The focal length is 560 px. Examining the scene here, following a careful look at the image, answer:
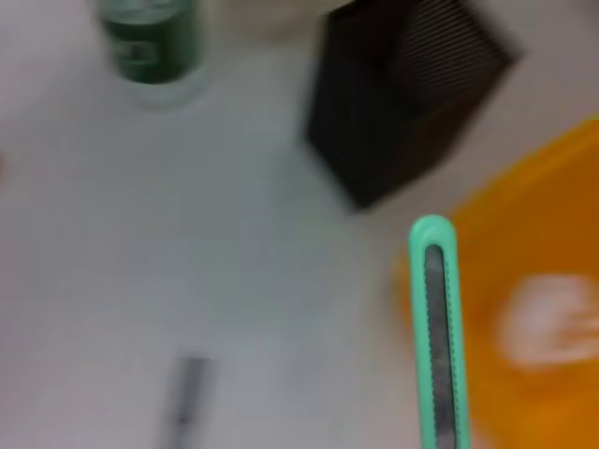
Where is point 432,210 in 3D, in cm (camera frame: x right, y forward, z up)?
(8.1, 36.3, 1.0)

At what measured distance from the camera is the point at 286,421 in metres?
0.311

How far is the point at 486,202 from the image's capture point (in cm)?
26.3

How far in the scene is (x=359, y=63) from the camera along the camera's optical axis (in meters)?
0.278

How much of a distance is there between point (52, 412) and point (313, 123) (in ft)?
0.729

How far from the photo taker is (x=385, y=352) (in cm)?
32.9

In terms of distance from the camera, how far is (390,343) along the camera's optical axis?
33.1cm

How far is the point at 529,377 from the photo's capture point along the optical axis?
30.9 centimetres

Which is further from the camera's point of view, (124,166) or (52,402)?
(124,166)

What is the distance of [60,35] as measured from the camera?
15.67 inches

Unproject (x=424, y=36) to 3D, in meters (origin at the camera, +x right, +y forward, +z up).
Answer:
(0.065, 0.314, 0.105)

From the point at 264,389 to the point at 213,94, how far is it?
197mm

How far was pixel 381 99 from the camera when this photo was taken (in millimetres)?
278

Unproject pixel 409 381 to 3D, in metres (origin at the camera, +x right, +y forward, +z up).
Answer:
(0.059, 0.324, -0.089)

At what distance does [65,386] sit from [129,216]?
103 millimetres

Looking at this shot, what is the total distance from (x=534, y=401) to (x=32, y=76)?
371 mm

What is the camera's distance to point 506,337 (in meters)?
0.315

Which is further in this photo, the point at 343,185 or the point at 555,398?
the point at 343,185

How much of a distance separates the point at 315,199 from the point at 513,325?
13.8 centimetres

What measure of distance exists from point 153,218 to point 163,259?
0.092ft
